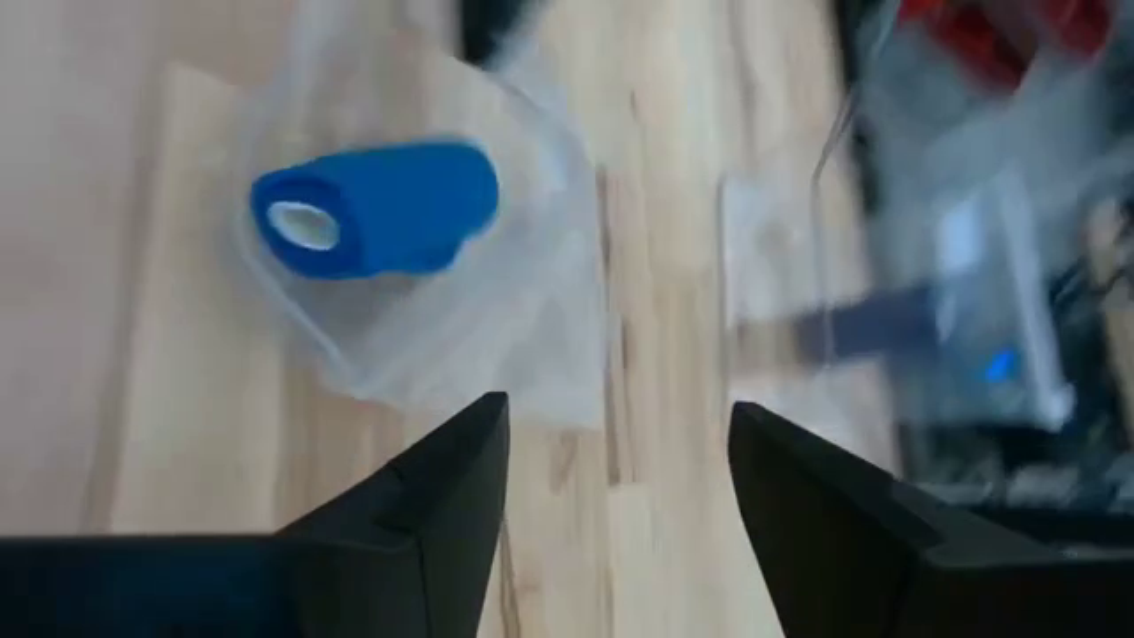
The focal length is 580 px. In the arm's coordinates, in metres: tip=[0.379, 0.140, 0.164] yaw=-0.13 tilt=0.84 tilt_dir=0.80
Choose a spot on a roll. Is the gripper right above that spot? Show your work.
Roll: pixel (364, 213)
Going straight down, the gripper lands at: (374, 456)
Error right in the image ≈ -0.032 m
Error up in the image ≈ 0.073 m
Image right, in the arm's axes = (cos(yaw), sin(yaw)) = (cos(-0.13), sin(-0.13)) = (0.992, -0.130)
Image up, in the arm's axes = (-sin(yaw), cos(yaw)) = (0.130, 0.992)
Move = error right × image right + error up × image up = -0.032 × (0.992, -0.130) + 0.073 × (0.130, 0.992) = (-0.022, 0.077) m
Target = tip + move = (0.379, 0.140) + (-0.022, 0.077) = (0.357, 0.217) m
Distance to move = √((-0.022)² + 0.077²) = 0.080 m
Lined up (within 0.02 m)? 0.080 ≥ 0.02, so no
